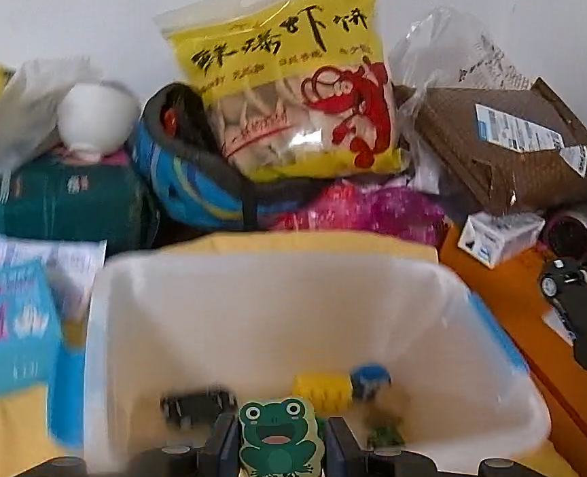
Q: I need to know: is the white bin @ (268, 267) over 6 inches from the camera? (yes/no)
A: yes
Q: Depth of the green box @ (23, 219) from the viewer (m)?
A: 0.463 meters
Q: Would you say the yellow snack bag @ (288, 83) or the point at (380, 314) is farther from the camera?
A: the yellow snack bag @ (288, 83)
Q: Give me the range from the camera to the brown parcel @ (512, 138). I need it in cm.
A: 57.7 centimeters
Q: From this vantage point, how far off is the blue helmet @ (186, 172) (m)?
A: 0.535 meters
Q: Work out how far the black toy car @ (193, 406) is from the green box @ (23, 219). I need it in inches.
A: 10.3 inches
